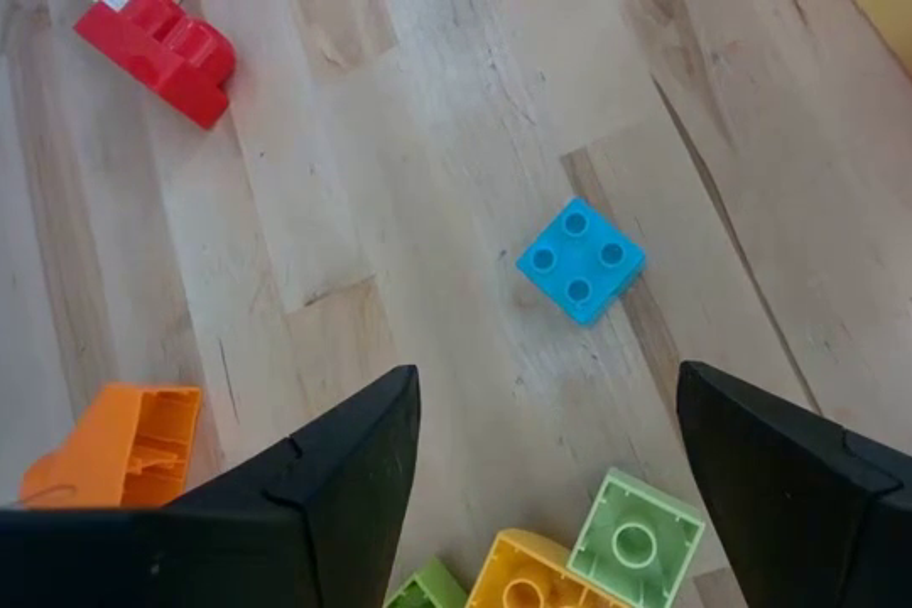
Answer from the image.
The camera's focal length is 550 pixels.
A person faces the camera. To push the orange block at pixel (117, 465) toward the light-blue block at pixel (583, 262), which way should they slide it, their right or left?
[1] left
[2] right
[1] left
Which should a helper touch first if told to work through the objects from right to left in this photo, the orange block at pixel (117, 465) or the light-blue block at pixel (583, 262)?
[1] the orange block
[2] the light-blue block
[2] the light-blue block
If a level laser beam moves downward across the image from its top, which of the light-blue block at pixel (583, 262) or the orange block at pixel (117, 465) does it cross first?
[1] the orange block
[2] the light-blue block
[2] the light-blue block
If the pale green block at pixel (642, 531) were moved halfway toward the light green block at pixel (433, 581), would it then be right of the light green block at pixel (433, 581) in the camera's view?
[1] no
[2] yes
[2] yes
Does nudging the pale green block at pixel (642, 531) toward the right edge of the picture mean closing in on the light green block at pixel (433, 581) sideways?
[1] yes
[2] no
[2] no
